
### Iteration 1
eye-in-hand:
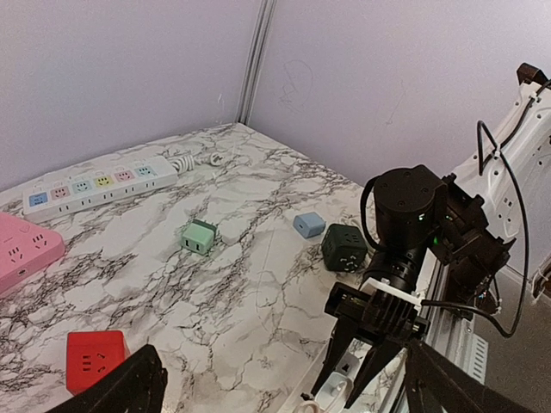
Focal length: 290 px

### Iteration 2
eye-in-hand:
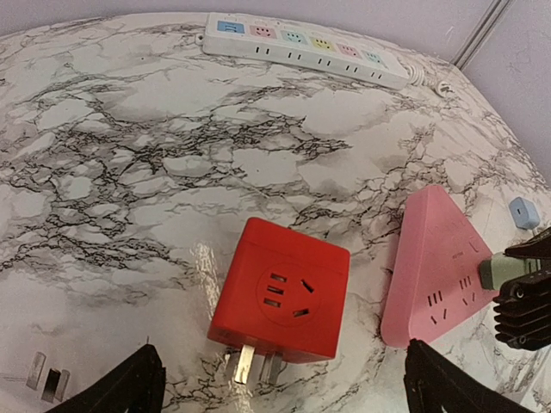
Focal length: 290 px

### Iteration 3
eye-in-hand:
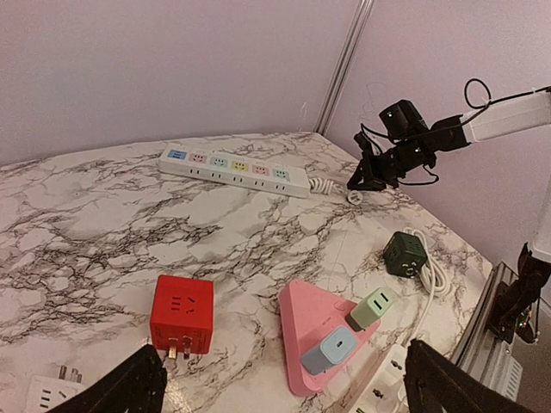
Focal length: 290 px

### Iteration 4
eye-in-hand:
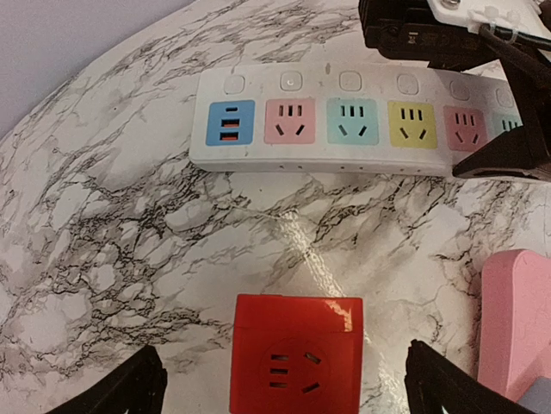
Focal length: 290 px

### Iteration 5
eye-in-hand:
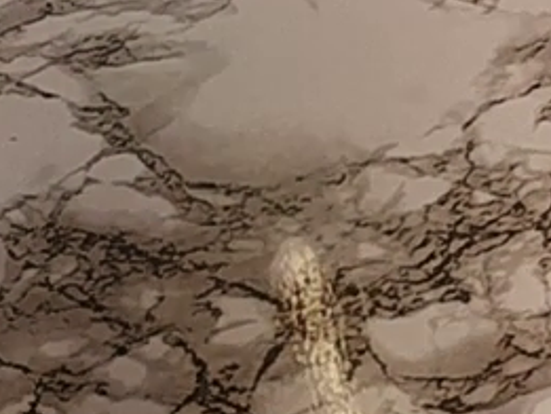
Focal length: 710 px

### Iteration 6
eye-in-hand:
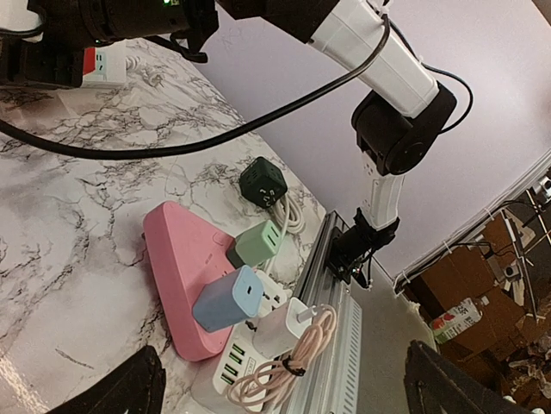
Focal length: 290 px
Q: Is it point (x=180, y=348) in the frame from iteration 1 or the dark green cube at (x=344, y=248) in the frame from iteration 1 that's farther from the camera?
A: The dark green cube at (x=344, y=248) in the frame from iteration 1
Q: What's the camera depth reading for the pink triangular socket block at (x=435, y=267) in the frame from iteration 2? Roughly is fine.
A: 8 inches
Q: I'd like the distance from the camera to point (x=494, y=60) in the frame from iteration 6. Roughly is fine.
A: 23 inches
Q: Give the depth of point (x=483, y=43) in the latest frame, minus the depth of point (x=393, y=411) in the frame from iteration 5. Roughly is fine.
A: 15 inches
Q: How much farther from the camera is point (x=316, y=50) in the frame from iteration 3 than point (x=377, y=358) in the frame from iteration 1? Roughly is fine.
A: 21 inches
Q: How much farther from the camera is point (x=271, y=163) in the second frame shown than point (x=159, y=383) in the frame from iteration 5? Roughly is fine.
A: 2 inches
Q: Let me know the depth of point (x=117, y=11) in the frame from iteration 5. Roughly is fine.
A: 10 inches
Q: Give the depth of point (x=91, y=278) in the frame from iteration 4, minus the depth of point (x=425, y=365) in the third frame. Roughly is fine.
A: 5 inches
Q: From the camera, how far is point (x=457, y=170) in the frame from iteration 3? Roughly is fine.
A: 27 inches
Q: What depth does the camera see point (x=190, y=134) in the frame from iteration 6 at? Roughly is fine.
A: 18 inches
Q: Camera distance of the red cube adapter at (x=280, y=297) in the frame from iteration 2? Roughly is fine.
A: 5 inches
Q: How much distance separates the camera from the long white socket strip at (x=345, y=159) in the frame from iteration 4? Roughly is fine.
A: 7 inches
